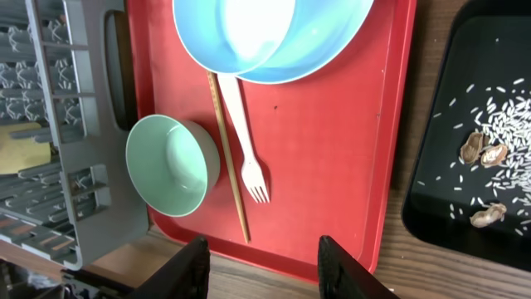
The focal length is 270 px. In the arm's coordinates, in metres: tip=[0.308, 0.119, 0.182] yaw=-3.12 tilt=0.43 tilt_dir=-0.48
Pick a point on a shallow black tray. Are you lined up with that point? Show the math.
Shallow black tray: pixel (487, 54)
Where the gripper would land: (336, 144)
Error right in the image ≈ 0.109 m
Error up in the image ≈ 0.081 m
Image right, in the arm's axes = (cos(yaw), sin(yaw)) = (cos(-3.12), sin(-3.12)) = (-1.000, -0.022)
Image up, in the arm's axes = (-sin(yaw), cos(yaw)) = (0.022, -1.000)
Move = error right × image right + error up × image up = 0.109 × (-1.000, -0.022) + 0.081 × (0.022, -1.000) = (-0.107, -0.083) m
Goal = tip + move = (0.308, 0.119) + (-0.107, -0.083) = (0.201, 0.036) m
Length of the move = √((-0.107)² + (-0.083)²) = 0.135 m
Lined up (within 0.02 m)? 0.135 ≥ 0.02, so no
